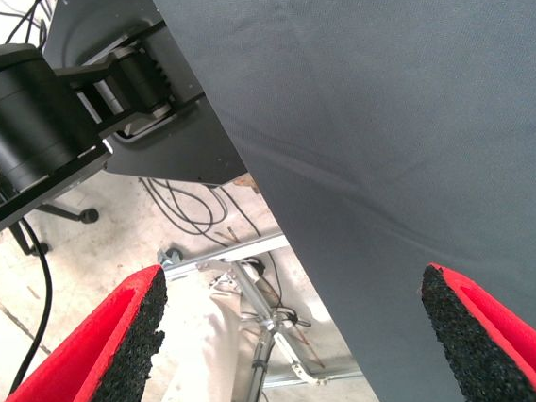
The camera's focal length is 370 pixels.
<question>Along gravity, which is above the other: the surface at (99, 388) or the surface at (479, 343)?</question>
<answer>the surface at (99, 388)</answer>
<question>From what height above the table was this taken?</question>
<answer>21.2 cm</answer>
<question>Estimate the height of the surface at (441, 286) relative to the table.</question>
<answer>13.8 cm</answer>
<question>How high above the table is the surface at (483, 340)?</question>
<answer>15.5 cm</answer>
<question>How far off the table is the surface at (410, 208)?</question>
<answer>0.0 cm</answer>
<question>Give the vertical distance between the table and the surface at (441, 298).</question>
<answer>13.9 cm</answer>
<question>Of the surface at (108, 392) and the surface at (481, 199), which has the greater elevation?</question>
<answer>the surface at (108, 392)</answer>
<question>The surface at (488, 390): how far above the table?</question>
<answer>16.0 cm</answer>
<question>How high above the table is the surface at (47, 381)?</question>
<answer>18.2 cm</answer>
